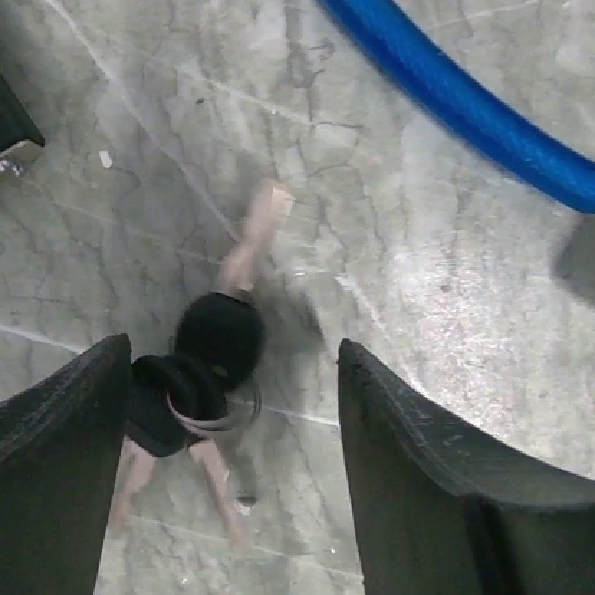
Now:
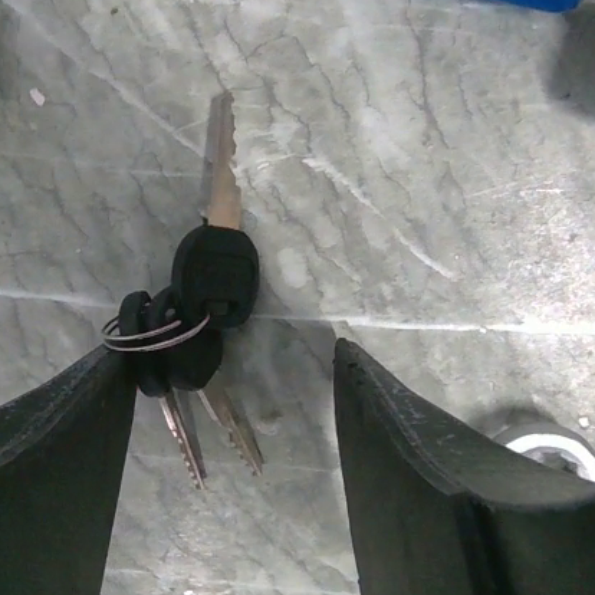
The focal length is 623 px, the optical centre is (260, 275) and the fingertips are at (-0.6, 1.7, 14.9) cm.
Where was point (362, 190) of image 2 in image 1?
[380, 315]
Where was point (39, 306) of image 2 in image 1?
[54, 353]
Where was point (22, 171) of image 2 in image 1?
[71, 224]
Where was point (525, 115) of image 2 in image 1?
[530, 284]
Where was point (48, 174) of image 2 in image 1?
[96, 233]
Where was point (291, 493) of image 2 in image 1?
[248, 570]
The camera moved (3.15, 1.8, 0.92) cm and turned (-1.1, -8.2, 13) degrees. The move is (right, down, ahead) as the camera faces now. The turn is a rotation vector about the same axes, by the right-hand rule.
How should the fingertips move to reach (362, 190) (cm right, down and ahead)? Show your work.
In image 1: (380, 315)
Lens distortion: small
Without the rotation = (380, 315) rotated by (1.1, 8.2, -13) degrees = (480, 265)
Disparity in x = 480 - 362 = 118 px
Pixels from centre = 480 - 260 = 220 px
Depth = (focal length * move right - pixels from centre * move ahead) / disparity = (623 * 3.15 - 220 * 0.92) / 118 = (1962.45 - 202.4) / 118 = 1760.05 / 118 = 14.9 cm
Right of the camera = (x - centre x) * depth / focal length = (362 - 260) * 14.9 / 623 = 2.4 cm
Down from the camera = (y - centre y) * depth / focal length = (190 - 275) * 14.9 / 623 = -2.0 cm
Offset = (right, down, depth) - fingertips = (2.4, -2.0, 14.9) - (-0.6, 1.7, 14.9) = (3.0, -3.7, 0.0) cm
Between the fingers? no
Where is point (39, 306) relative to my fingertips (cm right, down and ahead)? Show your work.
In image 1: (54, 353)
Lens distortion: small
Without the rotation = (54, 353) rotated by (1.1, 8.2, -13) degrees = (169, 371)
Disparity in x = 169 - 39 = 130 px
Pixels from centre = 169 - 260 = -91 px
Depth = (focal length * move right - pixels from centre * move ahead) / disparity = (623 * 3.15 - (-91) * 0.92) / 130 = (1962.45 - (-83.72)) / 130 = 2046.17 / 130 = 15.7 cm
Right of the camera = (x - centre x) * depth / focal length = (39 - 260) * 15.7 / 623 = -5.6 cm
Down from the camera = (y - centre y) * depth / focal length = (306 - 275) * 15.7 / 623 = 0.8 cm
Offset = (right, down, depth) - fingertips = (-5.6, 0.8, 15.7) - (-0.6, 1.7, 14.9) = (-5.0, -0.9, 0.8) cm
Between the fingers? maybe
